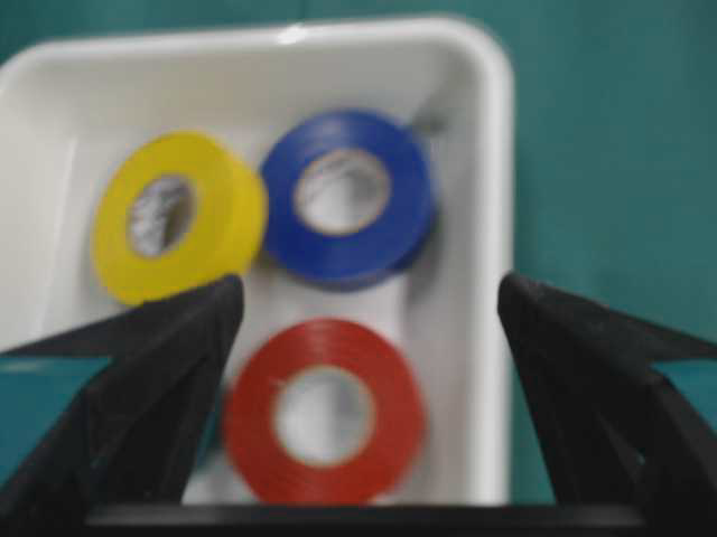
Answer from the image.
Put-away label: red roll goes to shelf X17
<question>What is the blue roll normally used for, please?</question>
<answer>Wrapping, sealing or insulating things</answer>
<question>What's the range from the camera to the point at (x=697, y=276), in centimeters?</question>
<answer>27.1 cm.</answer>
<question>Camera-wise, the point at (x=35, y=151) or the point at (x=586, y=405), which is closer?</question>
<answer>The point at (x=586, y=405).</answer>
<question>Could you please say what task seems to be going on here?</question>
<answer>The gripper seems to be reaching in to pick up a roll of tape.</answer>
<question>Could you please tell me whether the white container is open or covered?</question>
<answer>The white container is open at the top.</answer>
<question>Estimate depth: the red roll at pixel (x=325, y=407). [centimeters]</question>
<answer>27.8 cm.</answer>
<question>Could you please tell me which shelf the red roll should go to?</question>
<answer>Shelf X17</answer>
